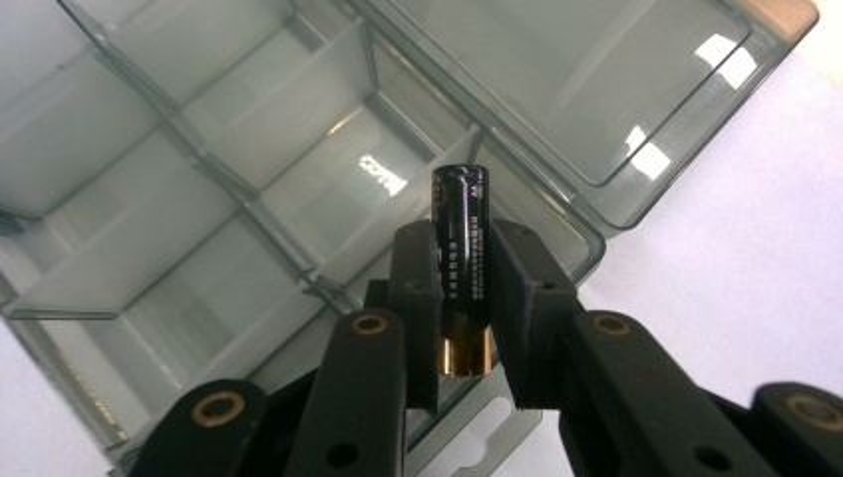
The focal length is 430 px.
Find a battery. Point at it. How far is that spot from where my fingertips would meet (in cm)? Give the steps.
Where the fingertips would meet: pixel (454, 263), depth ≈ 11.2 cm
Battery: pixel (460, 181), depth ≈ 9.0 cm
Ahead = object depth - fingertip depth = 9.0 - 11.2 = -2.2 cm
Right of the fingertips ≈ -0.1 cm
Down from the fingertips ≈ -1.8 cm
Straight-line distance = sqrt(ahead^2 + right^2 + down^2) = sqrt((-2.2)^2 + (-0.1)^2 + (-1.8)^2) = 2.8 cm
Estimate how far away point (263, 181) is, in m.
0.154
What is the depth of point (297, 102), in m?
0.135
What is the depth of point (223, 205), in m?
0.148
